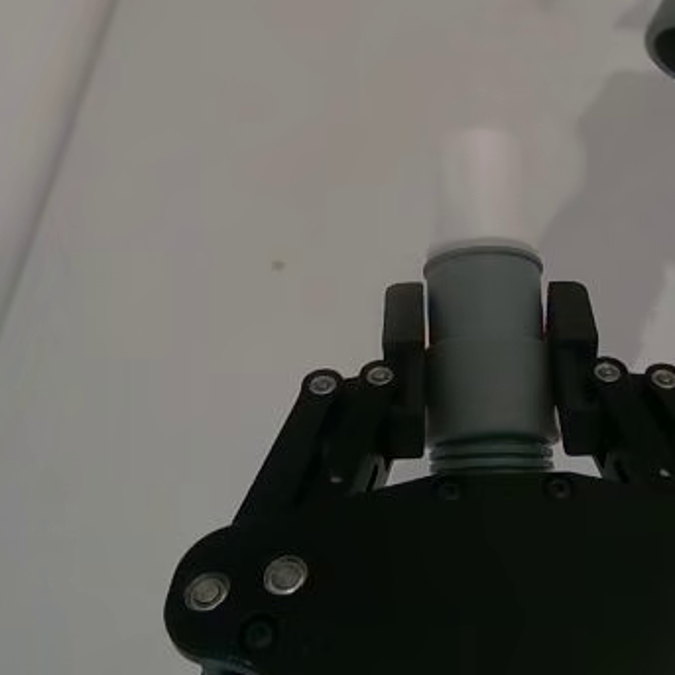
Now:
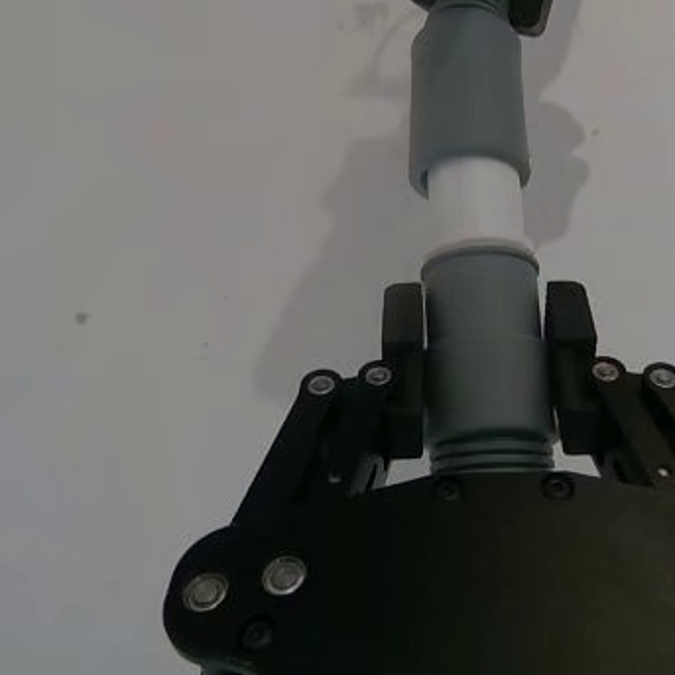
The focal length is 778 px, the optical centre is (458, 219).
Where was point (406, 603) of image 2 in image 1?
on the gripper
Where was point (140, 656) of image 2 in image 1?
hidden
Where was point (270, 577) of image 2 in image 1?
on the gripper
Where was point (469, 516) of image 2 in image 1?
on the gripper
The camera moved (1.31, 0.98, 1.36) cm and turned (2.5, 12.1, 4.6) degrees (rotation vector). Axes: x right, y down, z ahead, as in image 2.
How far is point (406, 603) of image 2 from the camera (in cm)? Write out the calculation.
In image 1: it moves with the camera, so can't triangulate
Depth ≈ 10.1 cm
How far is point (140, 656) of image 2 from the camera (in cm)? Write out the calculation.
In image 1: hidden, so can't triangulate
Depth ≈ 27.4 cm
